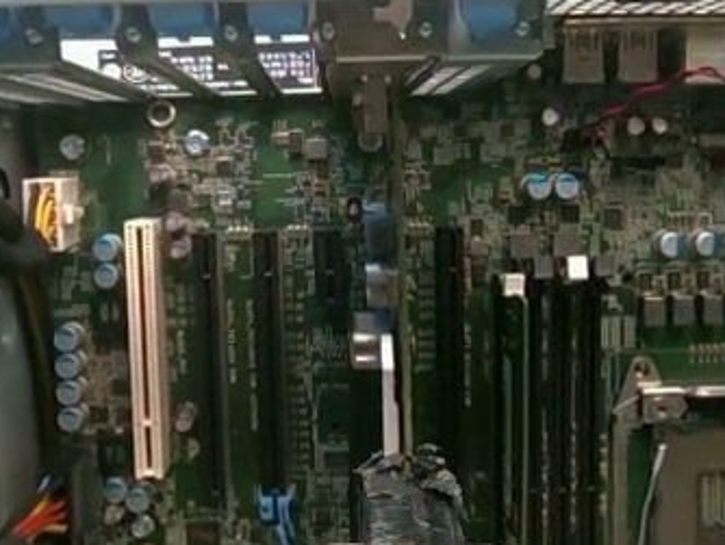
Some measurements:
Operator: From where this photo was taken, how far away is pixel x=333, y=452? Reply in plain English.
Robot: The estimated depth of pixel x=333, y=452 from the camera is 30.0 centimetres.
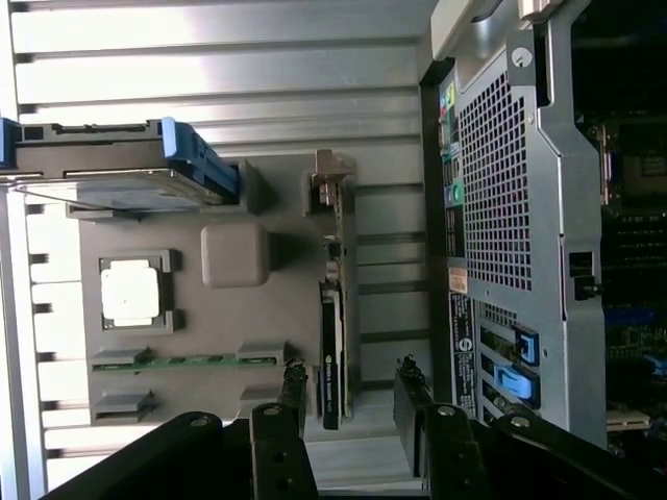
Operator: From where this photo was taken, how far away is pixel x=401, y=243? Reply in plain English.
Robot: The estimated depth of pixel x=401, y=243 from the camera is 33.3 centimetres.
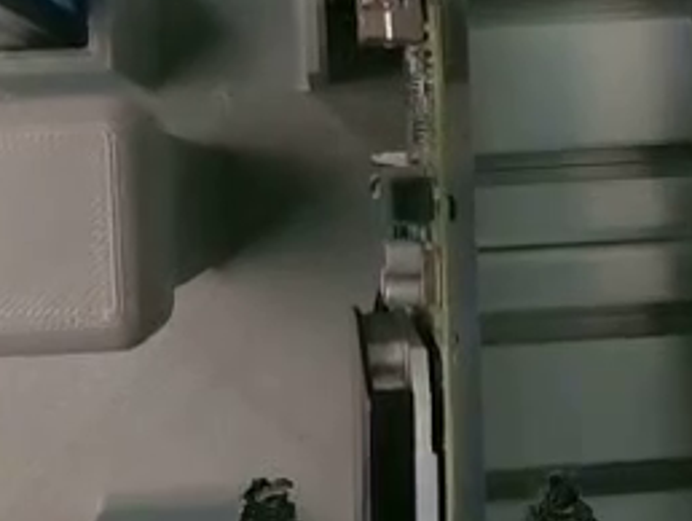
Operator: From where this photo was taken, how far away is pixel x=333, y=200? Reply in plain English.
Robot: The estimated depth of pixel x=333, y=200 from the camera is 26.0 centimetres.
